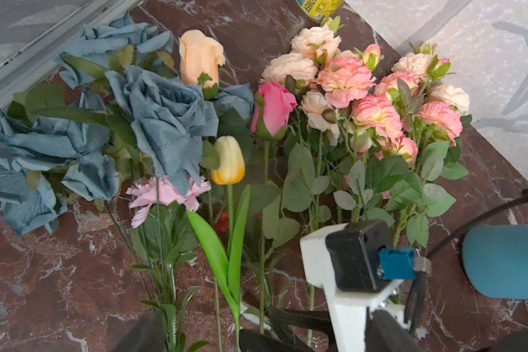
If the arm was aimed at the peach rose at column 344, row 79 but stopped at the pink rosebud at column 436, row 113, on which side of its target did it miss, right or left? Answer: right
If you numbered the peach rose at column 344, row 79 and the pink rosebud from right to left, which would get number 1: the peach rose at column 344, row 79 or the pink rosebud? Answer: the pink rosebud
